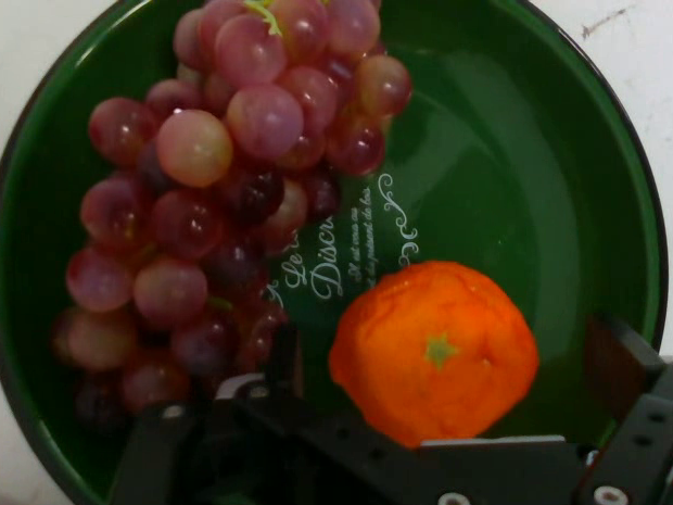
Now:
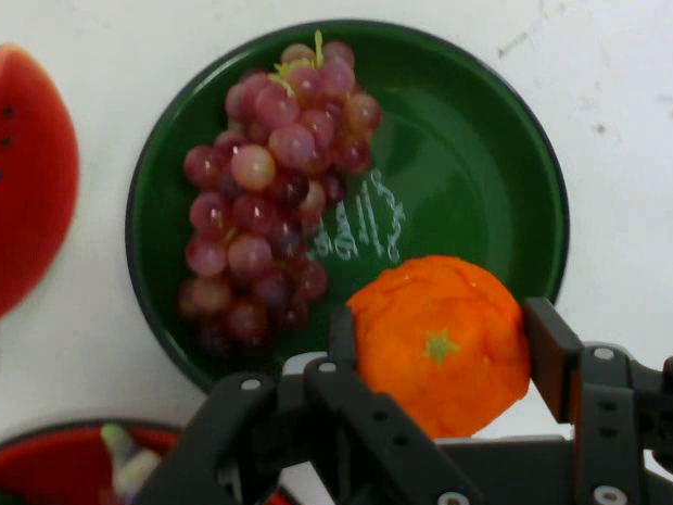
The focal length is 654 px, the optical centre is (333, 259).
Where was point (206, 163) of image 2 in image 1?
[124, 127]
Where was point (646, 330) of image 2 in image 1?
out of view
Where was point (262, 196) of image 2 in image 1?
[204, 197]
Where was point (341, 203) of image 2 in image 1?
[329, 219]
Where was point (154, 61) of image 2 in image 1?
out of view
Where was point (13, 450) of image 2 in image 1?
out of view
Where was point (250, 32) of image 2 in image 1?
out of view
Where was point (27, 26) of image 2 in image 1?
out of view
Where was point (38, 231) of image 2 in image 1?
out of view
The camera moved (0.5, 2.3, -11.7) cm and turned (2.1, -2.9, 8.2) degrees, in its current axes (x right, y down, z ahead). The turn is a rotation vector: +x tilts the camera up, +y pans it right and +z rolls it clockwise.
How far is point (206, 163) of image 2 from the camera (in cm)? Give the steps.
In image 1: (124, 127)
Lens distortion: small
Corrected for the turn = (124, 127) rotated by (-2.1, 2.9, -8.2) degrees = (146, 182)
Shift in x = 146 − 206 = -60 px
Pixels from centre = 146 − 333 = -187 px
Depth = (focal length × move right − pixels from centre × move ahead) / shift = (654 × 0.5 − (-187) × (-11.7)) / (-60) = (327 − 2187.9) / (-60) = -1860.9 / (-60) = 31.0 cm
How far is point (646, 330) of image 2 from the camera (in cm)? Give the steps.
In image 1: out of view, so can't triangulate
Depth by eye ≈ 34.6 cm
